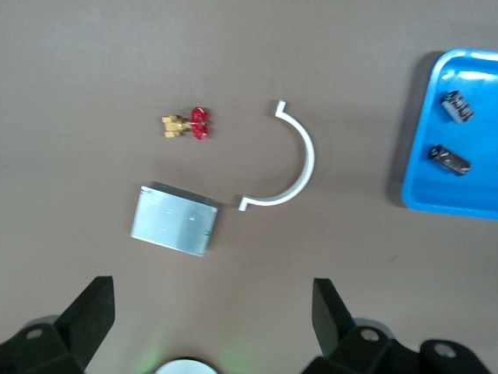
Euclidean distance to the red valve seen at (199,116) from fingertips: 15.6 inches
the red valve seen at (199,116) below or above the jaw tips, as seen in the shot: above
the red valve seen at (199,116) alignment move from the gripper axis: left by 1.8 inches and up by 4.4 inches
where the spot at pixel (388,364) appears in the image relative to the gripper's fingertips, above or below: below
